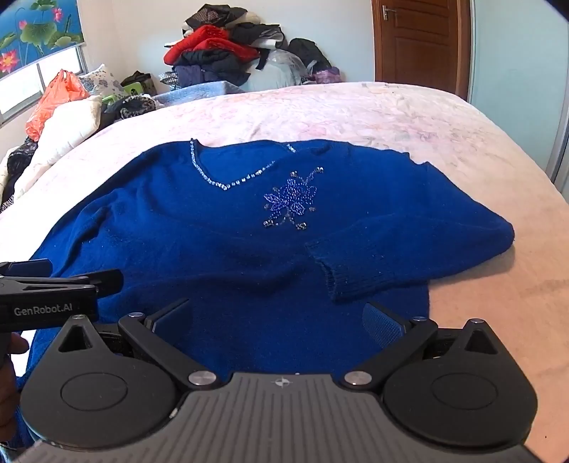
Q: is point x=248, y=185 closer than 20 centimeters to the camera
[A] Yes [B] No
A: [B] No
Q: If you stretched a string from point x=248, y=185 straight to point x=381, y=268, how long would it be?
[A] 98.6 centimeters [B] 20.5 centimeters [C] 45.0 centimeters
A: [B] 20.5 centimeters
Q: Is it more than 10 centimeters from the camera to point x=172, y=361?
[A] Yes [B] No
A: [B] No
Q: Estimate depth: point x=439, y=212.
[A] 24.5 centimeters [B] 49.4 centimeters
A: [A] 24.5 centimeters
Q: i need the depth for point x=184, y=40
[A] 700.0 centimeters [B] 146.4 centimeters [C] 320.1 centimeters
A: [B] 146.4 centimeters
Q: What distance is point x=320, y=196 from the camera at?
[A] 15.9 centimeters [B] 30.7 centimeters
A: [B] 30.7 centimeters
